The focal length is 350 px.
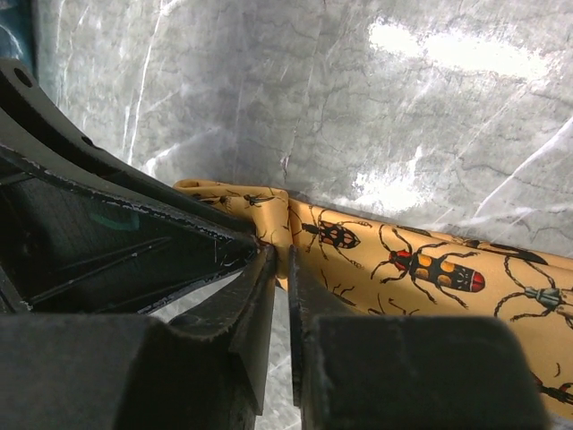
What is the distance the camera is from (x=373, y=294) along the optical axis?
120 mm

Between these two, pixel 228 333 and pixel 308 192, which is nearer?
pixel 228 333

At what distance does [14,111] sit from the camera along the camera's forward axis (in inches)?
5.03

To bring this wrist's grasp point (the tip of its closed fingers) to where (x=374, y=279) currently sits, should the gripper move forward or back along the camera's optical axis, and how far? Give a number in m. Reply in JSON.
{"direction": "back", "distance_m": 0.030}

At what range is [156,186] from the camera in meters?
0.147

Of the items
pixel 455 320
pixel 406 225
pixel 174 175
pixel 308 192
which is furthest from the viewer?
pixel 174 175

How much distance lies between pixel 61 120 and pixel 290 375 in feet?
0.518

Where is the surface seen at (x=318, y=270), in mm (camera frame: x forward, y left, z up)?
(136, -10, -22)

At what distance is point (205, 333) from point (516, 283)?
80 millimetres

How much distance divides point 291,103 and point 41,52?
0.317 m

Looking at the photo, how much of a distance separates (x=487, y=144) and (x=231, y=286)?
0.278ft

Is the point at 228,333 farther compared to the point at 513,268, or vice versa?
the point at 513,268

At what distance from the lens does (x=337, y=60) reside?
128 mm

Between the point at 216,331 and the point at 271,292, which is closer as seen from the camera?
the point at 216,331

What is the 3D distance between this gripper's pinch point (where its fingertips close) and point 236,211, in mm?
27

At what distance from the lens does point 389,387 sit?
0.030 m

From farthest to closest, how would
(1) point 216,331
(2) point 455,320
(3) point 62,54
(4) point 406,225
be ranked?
1. (3) point 62,54
2. (4) point 406,225
3. (1) point 216,331
4. (2) point 455,320

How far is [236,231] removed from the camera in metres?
0.144

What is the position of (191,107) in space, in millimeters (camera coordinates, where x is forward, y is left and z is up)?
(191, 56, 58)

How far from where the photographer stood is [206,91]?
0.181 metres

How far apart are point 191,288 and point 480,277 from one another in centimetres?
10.2

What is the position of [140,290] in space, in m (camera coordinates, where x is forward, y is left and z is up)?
(0.133, 0.058, -0.029)

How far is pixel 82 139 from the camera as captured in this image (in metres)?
0.146

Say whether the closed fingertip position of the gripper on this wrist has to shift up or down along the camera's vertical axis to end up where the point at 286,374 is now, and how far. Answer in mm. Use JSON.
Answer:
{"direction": "down", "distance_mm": 65}

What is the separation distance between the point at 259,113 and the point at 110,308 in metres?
0.101

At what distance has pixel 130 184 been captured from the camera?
14.4cm

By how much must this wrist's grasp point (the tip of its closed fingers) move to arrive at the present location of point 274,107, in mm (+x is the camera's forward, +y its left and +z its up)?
(3, 3, 64)
